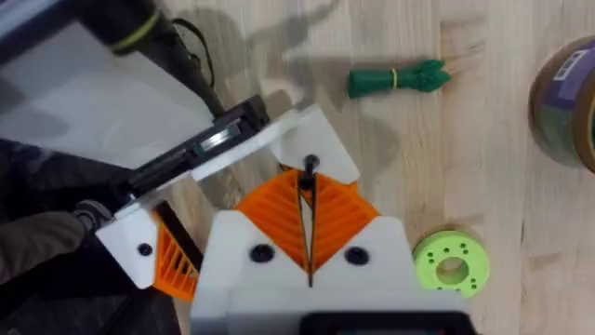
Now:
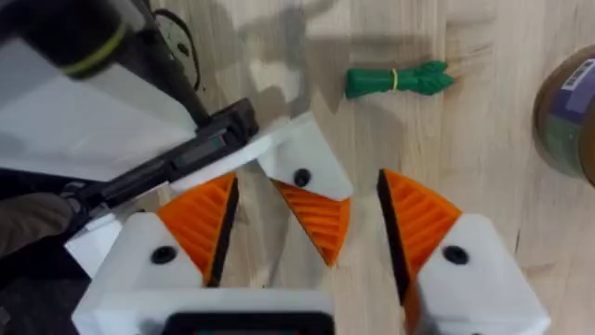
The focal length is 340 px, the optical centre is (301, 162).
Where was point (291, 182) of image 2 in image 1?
[301, 167]
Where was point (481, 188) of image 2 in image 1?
[483, 180]
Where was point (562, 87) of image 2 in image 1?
[554, 78]
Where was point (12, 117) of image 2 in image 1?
[66, 96]
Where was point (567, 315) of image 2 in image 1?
[577, 306]
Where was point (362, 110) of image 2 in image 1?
[364, 108]
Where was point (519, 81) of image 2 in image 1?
[513, 76]
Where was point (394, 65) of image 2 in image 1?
[393, 65]
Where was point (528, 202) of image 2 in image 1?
[530, 193]
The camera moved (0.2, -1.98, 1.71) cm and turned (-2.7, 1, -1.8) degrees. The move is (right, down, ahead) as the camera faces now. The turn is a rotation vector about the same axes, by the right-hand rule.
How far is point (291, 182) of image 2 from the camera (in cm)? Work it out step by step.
In image 1: (301, 167)
Lens distortion: small
With the camera's turn undone = (301, 167) rotated by (2.7, -1, 1.8) degrees = (295, 151)
Disparity in y = 151 − 182 = -31 px
Pixels from centre = 151 − 162 = -11 px
Depth = (focal length × move down − pixels from centre × move ahead) / disparity = (340 × (-1.98) − (-11) × 1.71) / (-31) = (-673.2 − (-18.81)) / (-31) = -654.39 / (-31) = 21.1 cm
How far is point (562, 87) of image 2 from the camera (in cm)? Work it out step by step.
In image 1: (554, 78)
Lens distortion: small
With the camera's turn undone = (554, 78) rotated by (2.7, -1, 1.8) degrees = (551, 70)
Disparity in y = 70 − 87 = -17 px
Pixels from centre = 70 − 162 = -92 px
Depth = (focal length × move down − pixels from centre × move ahead) / disparity = (340 × (-1.98) − (-92) × 1.71) / (-17) = (-673.2 − (-157.32)) / (-17) = -515.88 / (-17) = 30.3 cm
